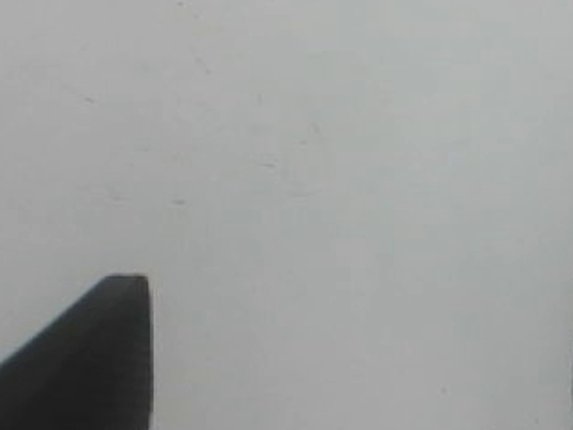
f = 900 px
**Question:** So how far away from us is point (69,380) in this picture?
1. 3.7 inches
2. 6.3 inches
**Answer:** 1.

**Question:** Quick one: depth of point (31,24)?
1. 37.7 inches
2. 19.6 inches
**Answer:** 2.

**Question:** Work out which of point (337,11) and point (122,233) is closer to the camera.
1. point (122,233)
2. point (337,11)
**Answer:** 1.

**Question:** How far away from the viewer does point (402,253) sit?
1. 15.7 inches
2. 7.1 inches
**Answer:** 1.

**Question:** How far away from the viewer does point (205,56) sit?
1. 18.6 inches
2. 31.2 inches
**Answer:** 1.

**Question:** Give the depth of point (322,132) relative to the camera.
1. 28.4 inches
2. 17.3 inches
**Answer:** 2.

